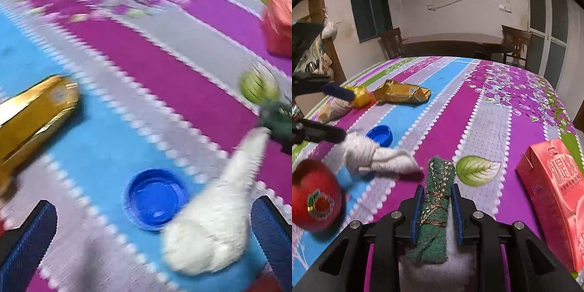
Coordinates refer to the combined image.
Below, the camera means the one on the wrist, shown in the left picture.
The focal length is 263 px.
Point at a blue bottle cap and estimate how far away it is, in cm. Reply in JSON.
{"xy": [154, 200], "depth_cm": 16.3}
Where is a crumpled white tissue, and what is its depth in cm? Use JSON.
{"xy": [212, 227], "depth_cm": 12.4}
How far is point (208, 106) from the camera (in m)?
0.200
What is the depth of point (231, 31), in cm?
24.3
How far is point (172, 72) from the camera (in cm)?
21.6
